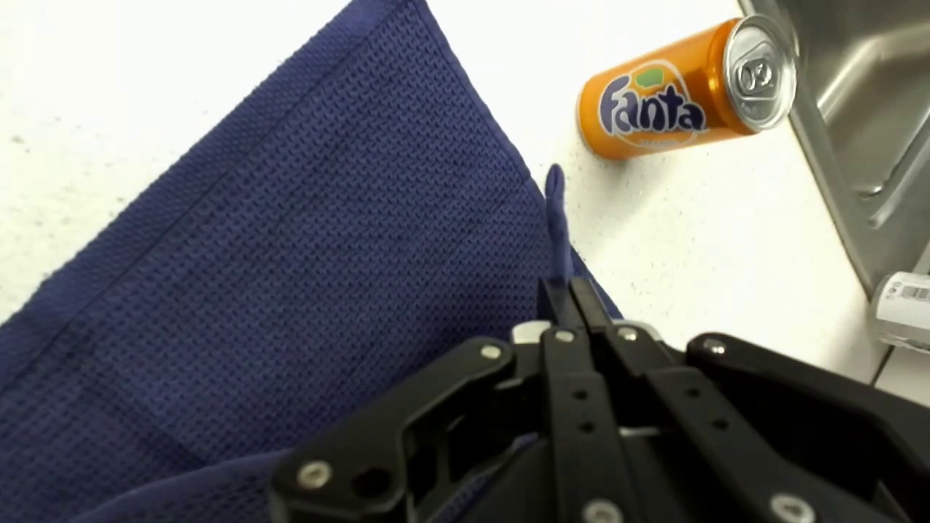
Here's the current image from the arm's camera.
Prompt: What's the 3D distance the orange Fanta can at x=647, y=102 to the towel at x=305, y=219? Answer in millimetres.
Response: approx. 184 mm

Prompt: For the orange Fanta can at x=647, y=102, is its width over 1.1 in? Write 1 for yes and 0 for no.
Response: 1

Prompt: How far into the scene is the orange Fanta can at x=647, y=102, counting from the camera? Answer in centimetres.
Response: approx. 27.9 cm

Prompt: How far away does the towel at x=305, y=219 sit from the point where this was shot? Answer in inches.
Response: approx. 9.8 in

